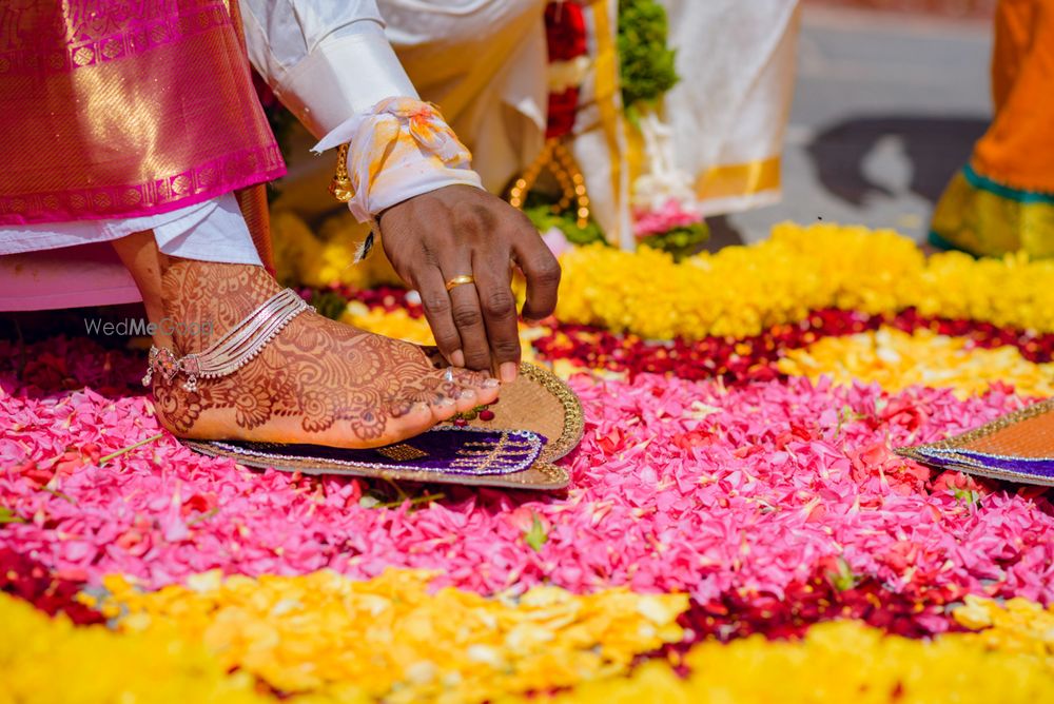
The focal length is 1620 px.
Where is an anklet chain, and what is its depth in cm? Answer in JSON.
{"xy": [229, 344], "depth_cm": 98.8}
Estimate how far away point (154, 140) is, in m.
0.965
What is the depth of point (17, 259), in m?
1.025
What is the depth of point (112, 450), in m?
1.001
